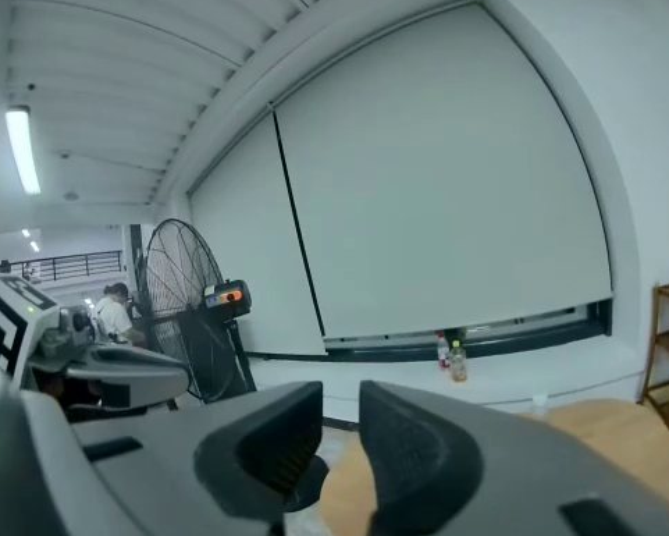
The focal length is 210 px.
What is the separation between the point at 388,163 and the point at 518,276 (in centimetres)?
89.6

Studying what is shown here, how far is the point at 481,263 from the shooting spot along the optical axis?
908 millimetres

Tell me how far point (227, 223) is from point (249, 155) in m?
0.696

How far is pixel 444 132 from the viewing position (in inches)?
36.84

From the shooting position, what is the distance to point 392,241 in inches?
44.89

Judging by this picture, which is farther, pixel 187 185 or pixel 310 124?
pixel 187 185

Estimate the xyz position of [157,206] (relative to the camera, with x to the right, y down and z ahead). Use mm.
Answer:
(-2774, -997, 2725)

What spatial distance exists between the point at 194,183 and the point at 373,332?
8.961ft

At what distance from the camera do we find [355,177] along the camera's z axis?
122.2cm

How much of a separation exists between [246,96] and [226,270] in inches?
63.92

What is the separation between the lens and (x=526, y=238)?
0.787 metres

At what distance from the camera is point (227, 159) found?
1.923m

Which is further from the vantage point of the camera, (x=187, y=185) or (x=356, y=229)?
(x=187, y=185)

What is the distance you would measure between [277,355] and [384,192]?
1738 mm

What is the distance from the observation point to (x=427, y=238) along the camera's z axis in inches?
40.95

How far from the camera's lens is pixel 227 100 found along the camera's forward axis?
1503mm

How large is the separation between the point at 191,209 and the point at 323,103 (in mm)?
2173

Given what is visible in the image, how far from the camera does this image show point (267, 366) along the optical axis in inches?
71.93

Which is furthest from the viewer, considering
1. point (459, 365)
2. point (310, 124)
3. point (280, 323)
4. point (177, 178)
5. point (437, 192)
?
point (177, 178)

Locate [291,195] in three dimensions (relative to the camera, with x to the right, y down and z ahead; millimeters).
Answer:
(-316, -533, 1500)

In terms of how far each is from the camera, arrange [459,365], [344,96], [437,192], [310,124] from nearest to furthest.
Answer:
[459,365], [437,192], [344,96], [310,124]

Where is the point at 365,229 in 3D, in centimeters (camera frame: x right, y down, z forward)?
(17.9, -22.9, 122.0)
